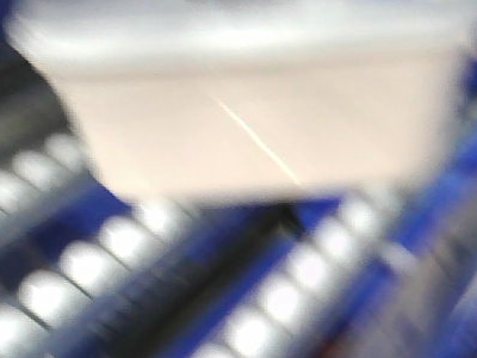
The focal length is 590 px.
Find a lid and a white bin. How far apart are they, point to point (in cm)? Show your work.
Lid: pixel (168, 38), depth ~ 34.9 cm
White bin: pixel (227, 87), depth ~ 38.3 cm
Difference across the image ~ 3.6 cm
Depth difference = 38.3 - 34.9 = 3.4 cm
Straight-line distance = sqrt(difference across the image**2 + depth difference**2) = sqrt(3.6**2 + 3.4**2) = 5.0 cm
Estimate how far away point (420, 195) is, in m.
0.465
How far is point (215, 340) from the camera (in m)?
0.370
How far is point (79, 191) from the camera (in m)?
0.523
